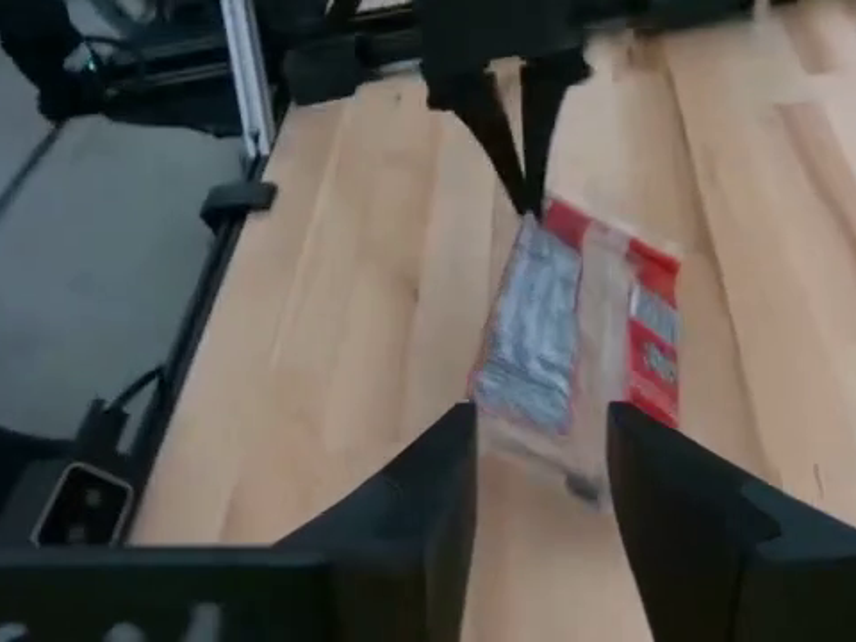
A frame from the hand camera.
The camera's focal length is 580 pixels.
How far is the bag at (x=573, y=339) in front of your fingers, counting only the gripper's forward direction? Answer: 14.6cm
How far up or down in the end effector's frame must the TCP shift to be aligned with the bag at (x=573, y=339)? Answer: down by 4.2cm
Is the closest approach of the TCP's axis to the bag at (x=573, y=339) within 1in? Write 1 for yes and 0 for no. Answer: 0
